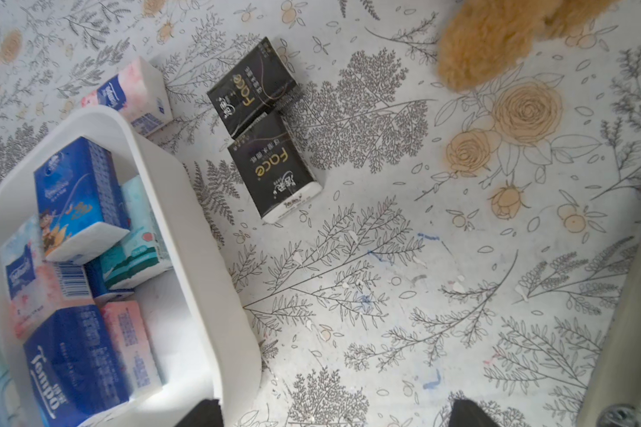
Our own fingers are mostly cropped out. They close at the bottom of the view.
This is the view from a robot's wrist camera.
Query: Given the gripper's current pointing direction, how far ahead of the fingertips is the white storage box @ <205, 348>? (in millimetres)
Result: Roughly 58 millimetres ahead of the tips.
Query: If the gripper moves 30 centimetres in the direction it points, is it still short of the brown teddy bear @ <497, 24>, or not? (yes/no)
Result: no
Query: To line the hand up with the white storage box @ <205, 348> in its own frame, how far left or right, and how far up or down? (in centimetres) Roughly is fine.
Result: Go 7 centimetres left and 3 centimetres down.
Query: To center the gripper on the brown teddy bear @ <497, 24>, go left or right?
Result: Right, I think.
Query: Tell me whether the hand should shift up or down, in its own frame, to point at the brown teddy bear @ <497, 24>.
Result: Move the gripper up.
